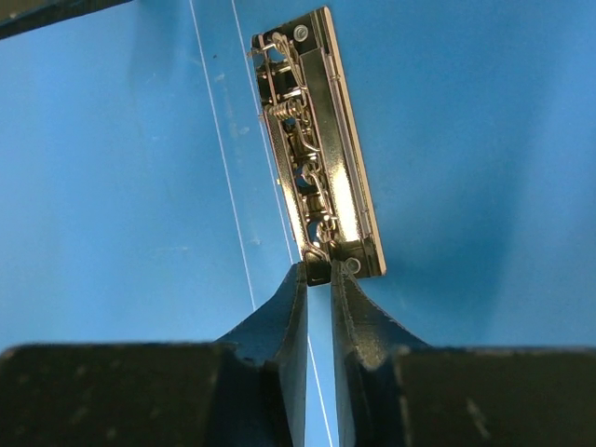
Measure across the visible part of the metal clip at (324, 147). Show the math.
True size ≈ 3.3 cm
Edges: (275, 158), (357, 140)
Size in pixels = sqrt((357 - 275)^2 + (158 - 140)^2) = 84 px
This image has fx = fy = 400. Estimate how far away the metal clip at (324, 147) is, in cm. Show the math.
Depth = focal length * true size / size in pixels = 400 * 3.3 / 84 = 15.7 cm
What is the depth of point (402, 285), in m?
0.148
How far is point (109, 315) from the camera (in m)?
0.203
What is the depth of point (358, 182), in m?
0.149
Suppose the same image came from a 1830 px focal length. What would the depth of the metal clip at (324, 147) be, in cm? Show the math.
Depth = focal length * true size / size in pixels = 1830 * 3.3 / 84 = 71.9 cm
